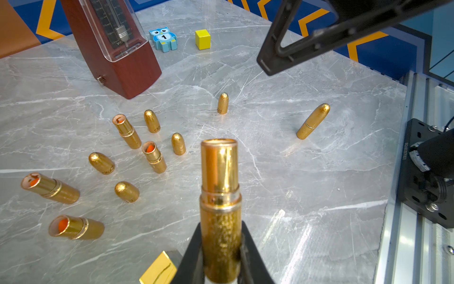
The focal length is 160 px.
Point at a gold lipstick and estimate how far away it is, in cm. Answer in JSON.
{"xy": [221, 195], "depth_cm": 6.3}
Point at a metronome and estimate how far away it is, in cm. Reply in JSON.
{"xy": [109, 36], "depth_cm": 23.7}
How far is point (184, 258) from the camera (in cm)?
6.1
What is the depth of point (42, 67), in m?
0.32
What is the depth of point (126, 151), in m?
0.25
